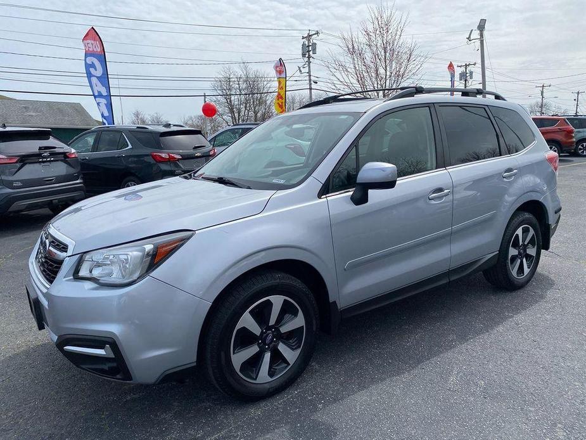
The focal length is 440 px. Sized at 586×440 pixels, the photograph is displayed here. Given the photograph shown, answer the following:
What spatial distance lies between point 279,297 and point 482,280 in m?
2.78

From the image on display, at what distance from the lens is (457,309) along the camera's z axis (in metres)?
3.79

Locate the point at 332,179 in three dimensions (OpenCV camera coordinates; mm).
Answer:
(248, -258, 2803)

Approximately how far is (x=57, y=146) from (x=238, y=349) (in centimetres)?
652

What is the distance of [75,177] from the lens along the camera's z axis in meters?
7.61

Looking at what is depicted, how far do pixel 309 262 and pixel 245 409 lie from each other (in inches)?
35.7

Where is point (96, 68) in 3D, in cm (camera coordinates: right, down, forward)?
(-686, -530, 1553)

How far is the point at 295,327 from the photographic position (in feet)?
8.67

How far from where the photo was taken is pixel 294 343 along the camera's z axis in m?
2.68

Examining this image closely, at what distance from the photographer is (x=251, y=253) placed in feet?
7.78

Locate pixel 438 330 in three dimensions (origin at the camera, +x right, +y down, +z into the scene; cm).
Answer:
(111, 85, 341)

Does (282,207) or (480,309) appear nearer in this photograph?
(282,207)

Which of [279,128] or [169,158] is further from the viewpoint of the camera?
[169,158]

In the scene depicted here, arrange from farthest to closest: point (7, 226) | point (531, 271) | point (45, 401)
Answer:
1. point (7, 226)
2. point (531, 271)
3. point (45, 401)

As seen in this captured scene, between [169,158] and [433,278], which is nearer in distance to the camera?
[433,278]

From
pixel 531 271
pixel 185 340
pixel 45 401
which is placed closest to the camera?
pixel 185 340

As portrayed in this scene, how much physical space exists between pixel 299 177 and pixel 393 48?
16.4 meters

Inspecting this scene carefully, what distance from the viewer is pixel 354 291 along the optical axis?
9.46 feet

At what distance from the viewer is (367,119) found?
3.04 metres

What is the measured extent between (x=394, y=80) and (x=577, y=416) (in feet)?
56.2

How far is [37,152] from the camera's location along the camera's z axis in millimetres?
7082

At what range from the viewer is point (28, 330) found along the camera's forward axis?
11.8ft

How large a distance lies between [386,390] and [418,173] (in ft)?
4.98
